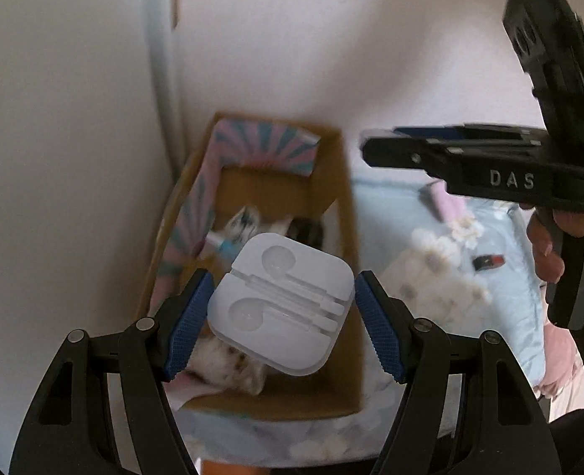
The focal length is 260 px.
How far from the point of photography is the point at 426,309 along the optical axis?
33.5cm

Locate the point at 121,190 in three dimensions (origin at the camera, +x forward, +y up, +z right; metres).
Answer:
(0.187, 0.038, -0.149)

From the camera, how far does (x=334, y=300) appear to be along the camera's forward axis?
108mm

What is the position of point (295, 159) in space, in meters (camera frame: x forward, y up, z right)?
(0.351, 0.109, 0.005)

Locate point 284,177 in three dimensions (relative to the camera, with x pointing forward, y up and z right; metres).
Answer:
(0.389, 0.091, -0.011)

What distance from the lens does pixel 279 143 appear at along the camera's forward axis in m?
0.33

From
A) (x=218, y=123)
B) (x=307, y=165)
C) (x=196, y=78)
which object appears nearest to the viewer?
(x=196, y=78)

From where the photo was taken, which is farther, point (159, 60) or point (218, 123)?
point (218, 123)

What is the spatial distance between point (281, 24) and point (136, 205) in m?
0.23

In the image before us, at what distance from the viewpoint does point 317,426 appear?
240mm

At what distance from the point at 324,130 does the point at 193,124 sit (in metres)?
0.18

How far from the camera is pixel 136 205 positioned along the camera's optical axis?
0.22m

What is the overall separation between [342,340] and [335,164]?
19.8cm

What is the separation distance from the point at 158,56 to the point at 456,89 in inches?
13.62

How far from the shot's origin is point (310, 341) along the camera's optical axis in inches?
3.85

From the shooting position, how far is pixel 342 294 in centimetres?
10.9

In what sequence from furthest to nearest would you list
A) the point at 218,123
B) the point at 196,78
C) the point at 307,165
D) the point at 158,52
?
the point at 307,165 > the point at 218,123 > the point at 196,78 > the point at 158,52

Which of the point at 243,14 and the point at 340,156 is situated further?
the point at 340,156

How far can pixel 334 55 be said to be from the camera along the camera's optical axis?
0.23m

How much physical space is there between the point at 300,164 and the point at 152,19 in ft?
0.89

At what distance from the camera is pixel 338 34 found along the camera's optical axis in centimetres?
20.2

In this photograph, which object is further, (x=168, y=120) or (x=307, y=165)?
(x=307, y=165)

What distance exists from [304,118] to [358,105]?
0.07 m
